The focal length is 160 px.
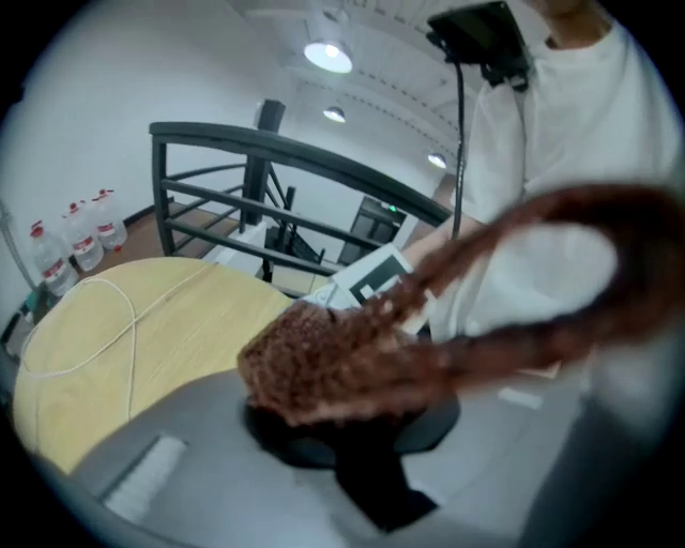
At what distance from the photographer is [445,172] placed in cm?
366.1

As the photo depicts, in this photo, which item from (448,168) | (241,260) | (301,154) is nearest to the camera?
(301,154)

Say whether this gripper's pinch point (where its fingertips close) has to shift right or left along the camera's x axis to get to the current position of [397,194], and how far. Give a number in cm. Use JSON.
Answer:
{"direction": "right", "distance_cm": 16.8}

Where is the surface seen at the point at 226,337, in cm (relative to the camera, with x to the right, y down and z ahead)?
(-17.6, 10.7, 20.0)

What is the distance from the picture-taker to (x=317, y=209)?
363.1 cm

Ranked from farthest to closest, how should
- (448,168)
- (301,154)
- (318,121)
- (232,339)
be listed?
1. (448,168)
2. (318,121)
3. (301,154)
4. (232,339)

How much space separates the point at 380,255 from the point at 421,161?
4.73 metres

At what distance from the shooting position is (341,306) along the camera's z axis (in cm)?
15.5

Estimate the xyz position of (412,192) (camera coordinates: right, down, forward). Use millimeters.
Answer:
(228, -247, 479)

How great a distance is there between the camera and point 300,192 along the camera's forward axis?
333.8 centimetres

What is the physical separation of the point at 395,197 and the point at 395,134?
4.10 meters

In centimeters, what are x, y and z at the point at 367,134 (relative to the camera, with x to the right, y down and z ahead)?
(56.8, -309.8, 310.8)

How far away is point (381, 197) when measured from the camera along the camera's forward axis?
0.49 metres

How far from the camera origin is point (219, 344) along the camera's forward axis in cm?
18.8

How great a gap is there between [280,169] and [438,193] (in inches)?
157.63

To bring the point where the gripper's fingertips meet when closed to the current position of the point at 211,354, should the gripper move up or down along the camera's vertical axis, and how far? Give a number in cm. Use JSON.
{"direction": "down", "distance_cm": 7.0}

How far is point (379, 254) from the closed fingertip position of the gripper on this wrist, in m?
0.08

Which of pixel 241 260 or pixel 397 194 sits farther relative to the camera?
pixel 241 260

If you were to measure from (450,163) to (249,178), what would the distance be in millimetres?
4837

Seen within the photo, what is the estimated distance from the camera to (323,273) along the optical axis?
606mm

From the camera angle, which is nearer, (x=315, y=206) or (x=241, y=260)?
(x=241, y=260)

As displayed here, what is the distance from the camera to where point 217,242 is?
1.647 ft

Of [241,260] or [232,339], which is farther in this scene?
[241,260]

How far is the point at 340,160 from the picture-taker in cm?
41.6

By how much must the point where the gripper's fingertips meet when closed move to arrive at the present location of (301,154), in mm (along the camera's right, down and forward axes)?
(-129, -377, 291)

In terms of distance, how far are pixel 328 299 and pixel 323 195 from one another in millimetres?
3716

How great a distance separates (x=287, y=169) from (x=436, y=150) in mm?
3737
